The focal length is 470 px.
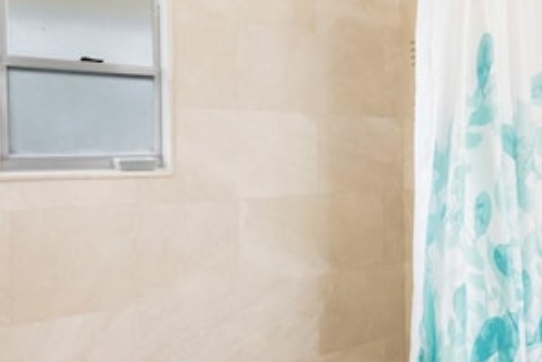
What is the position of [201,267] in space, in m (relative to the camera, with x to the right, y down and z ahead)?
(-0.20, 0.27, 1.63)

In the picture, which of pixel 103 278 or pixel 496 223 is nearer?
pixel 496 223

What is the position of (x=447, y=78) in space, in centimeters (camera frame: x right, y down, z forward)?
(45, -27, 113)

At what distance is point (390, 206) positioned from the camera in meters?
1.90

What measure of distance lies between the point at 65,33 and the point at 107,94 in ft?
0.66

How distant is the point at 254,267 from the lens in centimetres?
169

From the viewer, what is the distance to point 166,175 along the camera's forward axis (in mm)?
1578

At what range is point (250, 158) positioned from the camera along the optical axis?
1.68 metres

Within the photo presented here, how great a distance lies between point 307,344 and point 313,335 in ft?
0.12

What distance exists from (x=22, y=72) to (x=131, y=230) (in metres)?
0.53

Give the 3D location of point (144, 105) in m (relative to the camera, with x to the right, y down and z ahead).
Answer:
(-0.37, -0.24, 1.59)

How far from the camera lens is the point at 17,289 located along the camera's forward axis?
1469 mm

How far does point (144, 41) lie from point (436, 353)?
49.6 inches

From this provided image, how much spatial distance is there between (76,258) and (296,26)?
1.02m

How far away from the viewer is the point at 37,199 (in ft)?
4.83

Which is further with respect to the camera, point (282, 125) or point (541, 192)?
point (282, 125)

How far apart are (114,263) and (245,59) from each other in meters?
0.76

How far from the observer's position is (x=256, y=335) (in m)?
1.70

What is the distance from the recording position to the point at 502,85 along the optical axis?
1065 mm

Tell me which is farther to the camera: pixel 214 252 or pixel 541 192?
pixel 214 252

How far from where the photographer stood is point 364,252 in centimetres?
185
